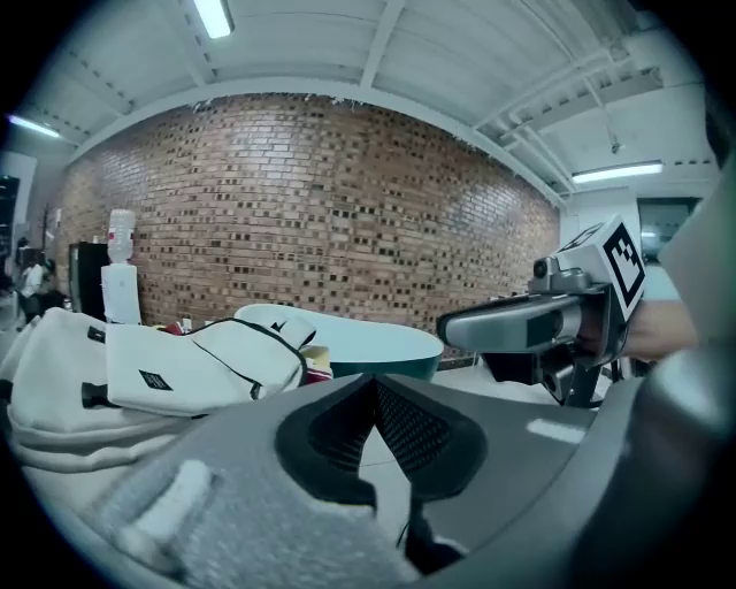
**Work out how far the point at <350, 267> is from the camera's viewpoint. Reply in plain English.**
The range from the camera to the point at <350, 267> is 1.32 m.

**Tell me the distance between the point at <350, 267> and the point at <303, 289>. Reply in plain English.**
The vector from the point at <350, 267> to the point at <303, 289> has a length of 0.40 m.

**Who's closer to the camera, the point at <245, 310> or the point at <326, 206>? Reply in plain English.**
The nearer to the camera, of the point at <245, 310> and the point at <326, 206>, is the point at <245, 310>.

**Tell me how far it is between the point at <321, 311> and the point at <293, 371>. Reply in plain English.**
The 3D distance between the point at <321, 311> and the point at <293, 371> comes to 1.08 m.

**Is the point at <293, 371> in front of the point at <311, 318>, as seen from the camera? Return a boolean.**
true

**In this picture, how far from the camera is the point at <303, 289>? Reply in plain English.**
The point at <303, 289> is at a depth of 1.26 m.

**Guess how far the point at <321, 311> is from the lens. Reply in plain English.**
The distance from the camera to the point at <321, 311> is 1.32 m.

